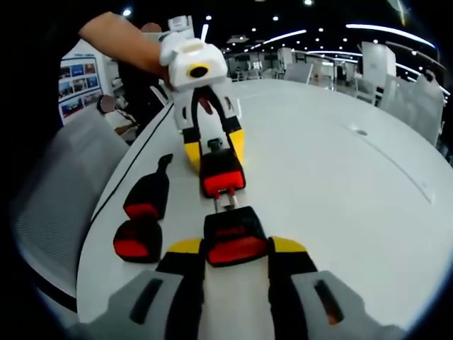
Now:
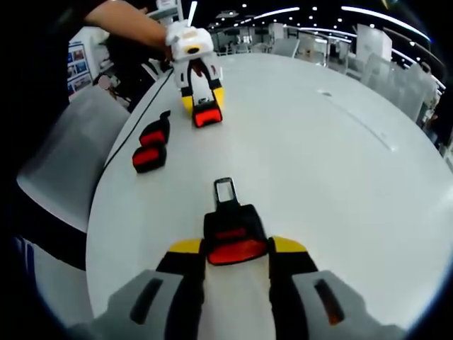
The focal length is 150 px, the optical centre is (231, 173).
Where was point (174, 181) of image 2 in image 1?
hidden
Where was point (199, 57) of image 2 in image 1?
[207, 84]
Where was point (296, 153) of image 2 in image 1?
[347, 245]
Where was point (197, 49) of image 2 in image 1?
[205, 71]
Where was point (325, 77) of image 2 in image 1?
[348, 106]
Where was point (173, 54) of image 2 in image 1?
[171, 78]
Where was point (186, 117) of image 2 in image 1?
[191, 169]
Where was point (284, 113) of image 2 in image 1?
[324, 170]
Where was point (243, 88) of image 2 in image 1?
[264, 126]
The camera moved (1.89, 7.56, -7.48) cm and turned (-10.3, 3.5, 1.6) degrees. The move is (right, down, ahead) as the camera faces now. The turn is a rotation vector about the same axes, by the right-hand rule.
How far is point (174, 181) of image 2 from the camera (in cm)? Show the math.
Match in image 1: hidden, so can't triangulate
Estimated depth ≈ 18.4 cm
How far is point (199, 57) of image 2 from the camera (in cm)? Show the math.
Match in image 1: (207, 84)
Lens distortion: too large to triangulate
Estimated depth ≈ 22.1 cm
